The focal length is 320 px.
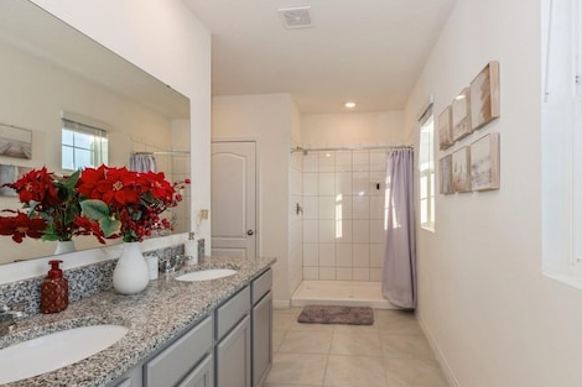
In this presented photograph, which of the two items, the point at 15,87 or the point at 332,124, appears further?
the point at 332,124

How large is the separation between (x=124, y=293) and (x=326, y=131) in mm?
3570

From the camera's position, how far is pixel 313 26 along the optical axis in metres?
2.31

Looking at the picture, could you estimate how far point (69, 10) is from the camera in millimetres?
1379

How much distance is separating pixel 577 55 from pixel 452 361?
187 centimetres

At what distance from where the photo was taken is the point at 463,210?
182 cm

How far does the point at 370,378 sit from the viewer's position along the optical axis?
2151mm

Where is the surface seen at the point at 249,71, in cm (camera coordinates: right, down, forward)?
(-36, -114, 311)

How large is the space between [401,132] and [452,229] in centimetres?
248

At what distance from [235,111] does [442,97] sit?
2.33m

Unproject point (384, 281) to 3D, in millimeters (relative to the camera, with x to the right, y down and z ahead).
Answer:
(1120, 1042, 3638)

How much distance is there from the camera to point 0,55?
1.15 metres

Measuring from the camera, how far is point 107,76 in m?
1.57

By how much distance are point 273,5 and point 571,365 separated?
2.30 meters

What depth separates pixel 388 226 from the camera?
3677mm

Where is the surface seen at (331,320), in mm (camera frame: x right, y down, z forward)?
(431, 1316, 3208)

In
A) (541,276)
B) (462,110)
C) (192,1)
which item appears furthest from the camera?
(192,1)

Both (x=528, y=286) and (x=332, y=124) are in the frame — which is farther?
(x=332, y=124)

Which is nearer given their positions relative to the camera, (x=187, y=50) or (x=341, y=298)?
(x=187, y=50)

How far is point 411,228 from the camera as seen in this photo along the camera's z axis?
3518mm

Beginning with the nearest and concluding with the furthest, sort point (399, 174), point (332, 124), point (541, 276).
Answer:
point (541, 276)
point (399, 174)
point (332, 124)

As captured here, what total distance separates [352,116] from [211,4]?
268cm

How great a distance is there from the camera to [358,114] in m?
4.42
